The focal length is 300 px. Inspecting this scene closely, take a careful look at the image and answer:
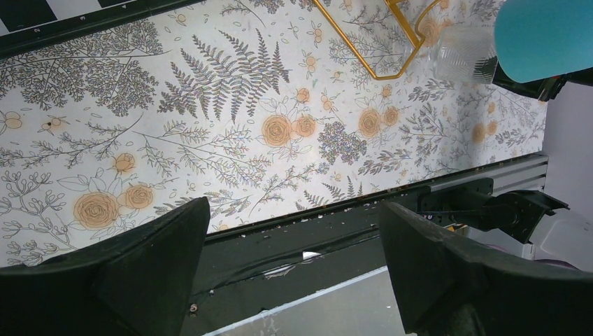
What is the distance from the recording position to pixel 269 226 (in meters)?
0.401

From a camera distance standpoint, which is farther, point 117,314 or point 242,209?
point 242,209

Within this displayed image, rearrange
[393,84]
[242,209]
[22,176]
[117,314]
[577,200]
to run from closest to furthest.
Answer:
[117,314] → [22,176] → [242,209] → [393,84] → [577,200]

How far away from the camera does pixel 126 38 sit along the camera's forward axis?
29.1 cm

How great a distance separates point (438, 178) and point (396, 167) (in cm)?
10.7

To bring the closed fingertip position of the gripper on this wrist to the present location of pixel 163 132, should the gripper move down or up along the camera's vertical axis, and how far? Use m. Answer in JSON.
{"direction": "up", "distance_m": 0.060}

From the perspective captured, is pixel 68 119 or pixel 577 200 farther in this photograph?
pixel 577 200

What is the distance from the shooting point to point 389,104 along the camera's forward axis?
1.481 feet

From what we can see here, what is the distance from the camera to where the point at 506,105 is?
1.909 feet

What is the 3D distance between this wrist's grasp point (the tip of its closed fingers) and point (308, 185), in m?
0.266

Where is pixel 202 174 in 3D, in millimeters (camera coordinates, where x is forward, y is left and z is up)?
(349, 111, -4)

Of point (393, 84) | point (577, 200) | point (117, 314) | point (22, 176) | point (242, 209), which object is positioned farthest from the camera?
point (577, 200)

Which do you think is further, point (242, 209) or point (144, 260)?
point (242, 209)

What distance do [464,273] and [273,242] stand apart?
1.135 ft

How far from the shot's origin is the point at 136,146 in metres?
0.313

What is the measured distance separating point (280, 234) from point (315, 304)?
5.26 inches

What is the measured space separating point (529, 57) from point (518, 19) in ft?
0.111

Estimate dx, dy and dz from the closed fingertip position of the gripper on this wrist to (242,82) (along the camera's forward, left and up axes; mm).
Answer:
(200, 62, 121)

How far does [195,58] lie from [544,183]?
804mm

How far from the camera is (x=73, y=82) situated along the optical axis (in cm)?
27.9

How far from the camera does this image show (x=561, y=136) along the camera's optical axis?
66.2 centimetres

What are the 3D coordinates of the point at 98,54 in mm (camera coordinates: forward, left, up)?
(284, 190, 112)

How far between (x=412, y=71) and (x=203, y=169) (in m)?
0.343

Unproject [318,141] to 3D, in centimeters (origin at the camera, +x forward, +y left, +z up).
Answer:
(40.9, -2.8, 4.0)

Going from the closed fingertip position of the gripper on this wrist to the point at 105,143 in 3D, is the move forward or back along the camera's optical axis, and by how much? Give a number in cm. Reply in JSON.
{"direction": "forward", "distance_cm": 15.1}

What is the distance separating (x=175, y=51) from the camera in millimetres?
312

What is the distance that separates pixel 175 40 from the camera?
31.0 cm
